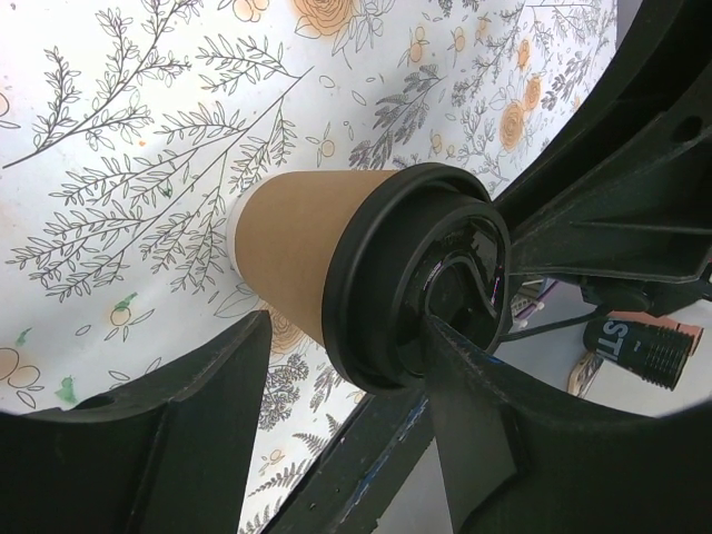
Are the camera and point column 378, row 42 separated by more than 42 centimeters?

Nope

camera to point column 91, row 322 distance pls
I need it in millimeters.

Approx. 176 millimeters

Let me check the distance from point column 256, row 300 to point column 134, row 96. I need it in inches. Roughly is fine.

Approx. 4 inches

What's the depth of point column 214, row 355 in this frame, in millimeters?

Approx. 101 millimeters

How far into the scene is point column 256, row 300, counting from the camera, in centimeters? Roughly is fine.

Approx. 23 centimeters

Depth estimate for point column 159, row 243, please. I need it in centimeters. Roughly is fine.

Approx. 19 centimeters

